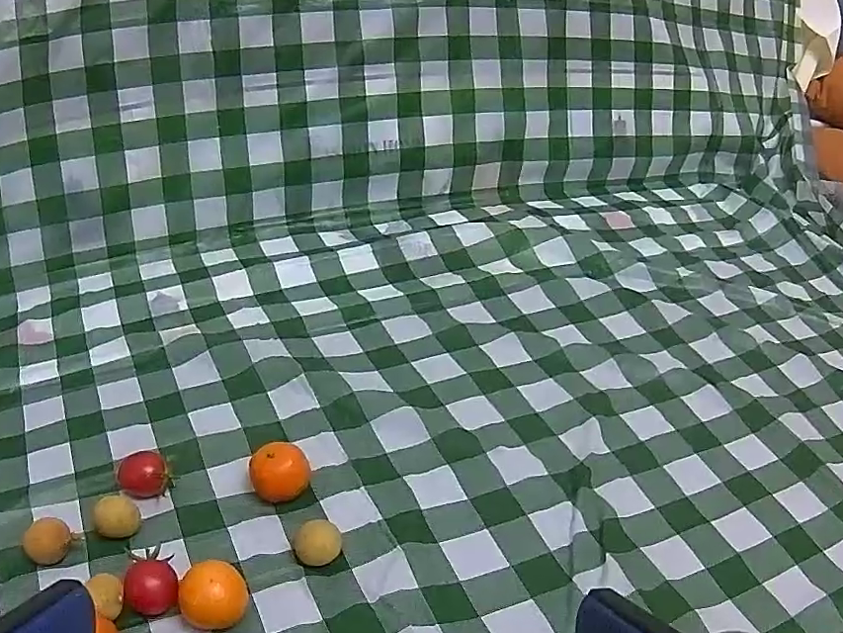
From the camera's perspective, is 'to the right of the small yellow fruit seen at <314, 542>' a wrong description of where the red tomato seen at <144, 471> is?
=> Yes
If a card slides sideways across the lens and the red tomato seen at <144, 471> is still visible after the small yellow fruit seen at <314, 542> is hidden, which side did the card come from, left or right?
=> Right
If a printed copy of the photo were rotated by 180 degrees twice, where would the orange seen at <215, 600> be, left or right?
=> Left
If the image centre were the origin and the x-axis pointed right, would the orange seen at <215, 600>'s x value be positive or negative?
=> Negative
